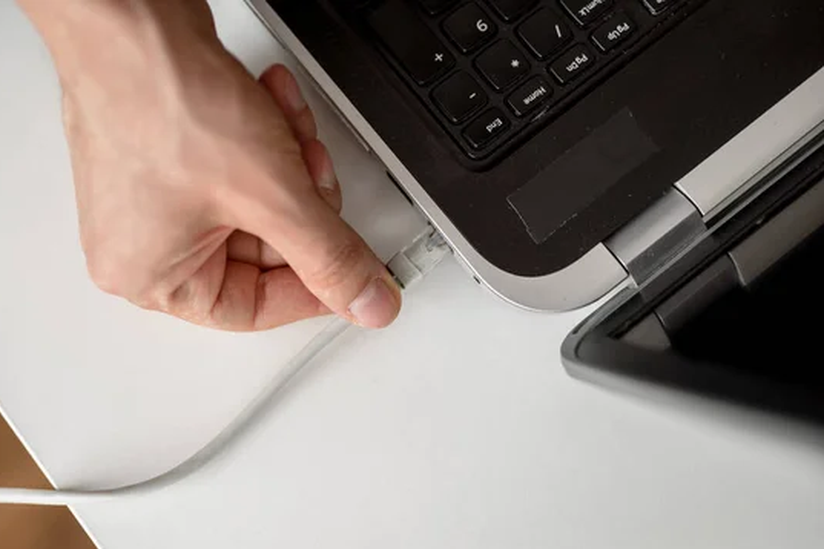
Query: Do you know how wide the keyboard key at (459, 97) is? Report lengths in cm.
Result: about 1.5 cm
Query: What's the minimum gripper opening that fits around the cable connector plug? Report lengths in cm.
Result: about 1.0 cm
Query: Not the pixel distance, the real one: how far is the laptop hinge at (657, 236) from the cable connector plug at (418, 258)? Report lengths in cm.
Result: about 7.6 cm
Query: how long the laptop hinge in real life
Report lengths in cm.
Result: about 2.8 cm
